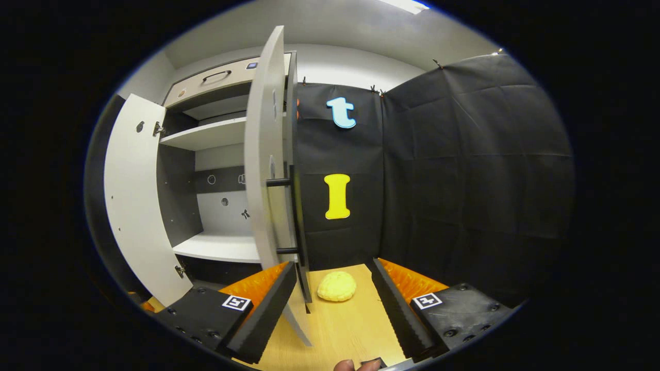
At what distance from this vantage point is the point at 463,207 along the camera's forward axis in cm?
60.0

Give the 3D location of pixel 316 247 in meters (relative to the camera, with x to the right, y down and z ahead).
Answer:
(-0.100, 0.441, 1.054)

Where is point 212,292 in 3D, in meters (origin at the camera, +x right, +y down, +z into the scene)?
(-0.073, 0.071, 0.062)

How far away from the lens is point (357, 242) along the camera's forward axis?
1142 millimetres

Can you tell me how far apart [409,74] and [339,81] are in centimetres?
127.3

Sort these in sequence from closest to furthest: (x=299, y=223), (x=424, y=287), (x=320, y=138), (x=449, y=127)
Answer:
(x=424, y=287) < (x=299, y=223) < (x=449, y=127) < (x=320, y=138)

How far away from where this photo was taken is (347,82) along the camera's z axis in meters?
1.170

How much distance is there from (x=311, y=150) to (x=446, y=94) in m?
0.925

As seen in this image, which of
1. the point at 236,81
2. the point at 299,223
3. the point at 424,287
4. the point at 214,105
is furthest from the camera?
the point at 214,105

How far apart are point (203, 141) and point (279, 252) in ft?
1.981

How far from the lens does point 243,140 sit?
58.6 cm

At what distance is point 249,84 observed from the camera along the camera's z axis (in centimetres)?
37.8

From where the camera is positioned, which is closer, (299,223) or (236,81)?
(299,223)

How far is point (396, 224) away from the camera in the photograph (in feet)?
3.448

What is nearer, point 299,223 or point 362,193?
point 299,223

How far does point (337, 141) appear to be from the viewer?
1081 mm

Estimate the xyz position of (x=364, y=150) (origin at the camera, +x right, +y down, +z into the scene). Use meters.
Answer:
(0.233, -0.315, 1.125)

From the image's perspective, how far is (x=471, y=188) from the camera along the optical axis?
55.9 cm

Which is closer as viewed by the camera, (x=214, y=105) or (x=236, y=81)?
(x=236, y=81)

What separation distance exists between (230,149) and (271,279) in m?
0.724

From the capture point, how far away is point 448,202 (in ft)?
2.253

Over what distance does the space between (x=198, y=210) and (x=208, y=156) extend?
29.7cm

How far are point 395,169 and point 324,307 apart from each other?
997 millimetres
